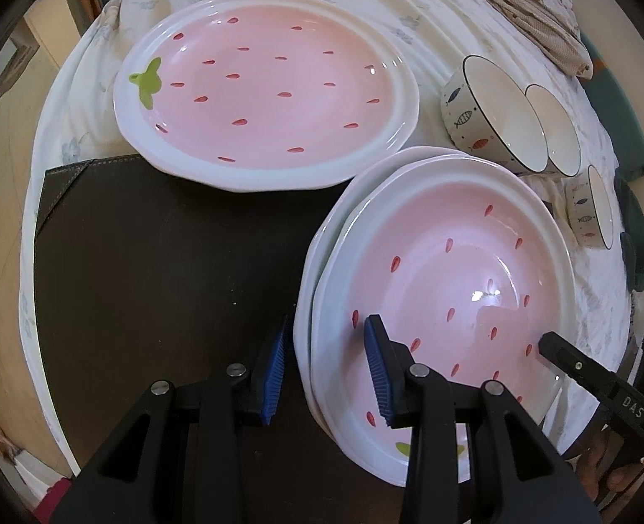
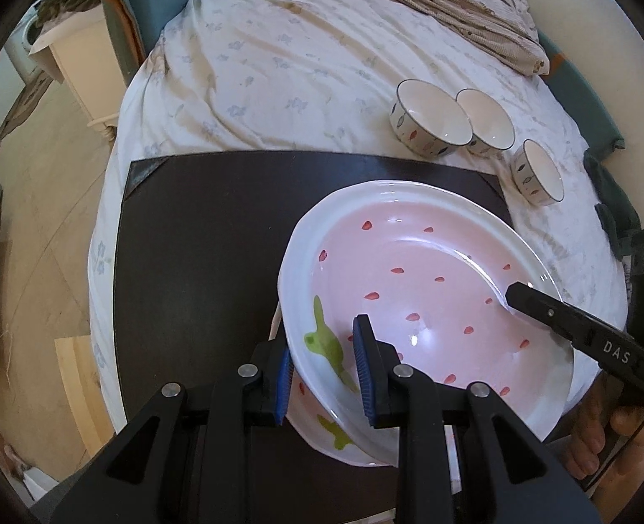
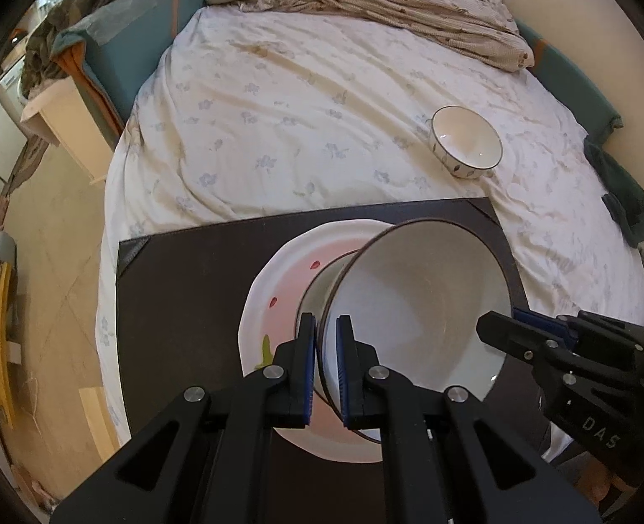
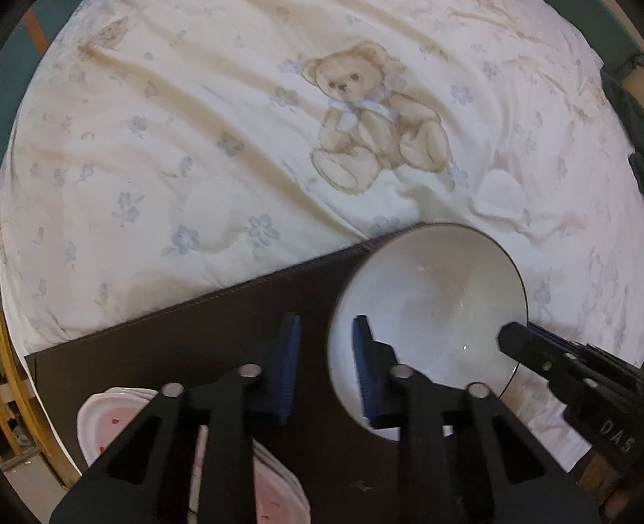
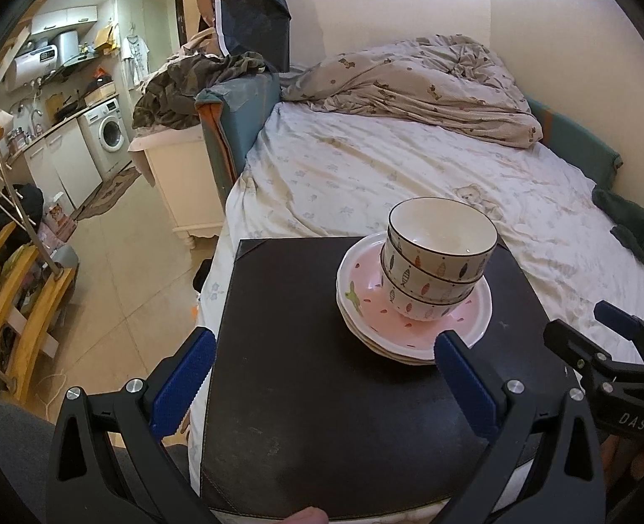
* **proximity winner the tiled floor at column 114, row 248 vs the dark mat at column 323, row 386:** The dark mat
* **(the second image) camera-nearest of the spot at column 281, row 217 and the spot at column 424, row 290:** The spot at column 424, row 290
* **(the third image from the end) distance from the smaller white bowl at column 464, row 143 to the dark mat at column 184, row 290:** 0.42 metres
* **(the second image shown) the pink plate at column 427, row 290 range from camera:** 0.15 metres
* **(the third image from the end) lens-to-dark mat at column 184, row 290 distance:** 0.22 metres
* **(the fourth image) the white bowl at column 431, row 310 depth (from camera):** 0.14 metres
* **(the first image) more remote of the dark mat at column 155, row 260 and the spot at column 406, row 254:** The spot at column 406, row 254
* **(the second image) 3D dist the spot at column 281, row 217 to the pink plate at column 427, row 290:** 0.13 metres
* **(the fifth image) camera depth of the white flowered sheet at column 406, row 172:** 0.55 metres
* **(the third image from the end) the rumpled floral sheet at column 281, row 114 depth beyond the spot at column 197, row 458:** 0.27 metres
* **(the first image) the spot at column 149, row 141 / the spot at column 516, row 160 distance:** 0.22 metres
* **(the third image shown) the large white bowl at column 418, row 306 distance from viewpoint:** 0.14 metres
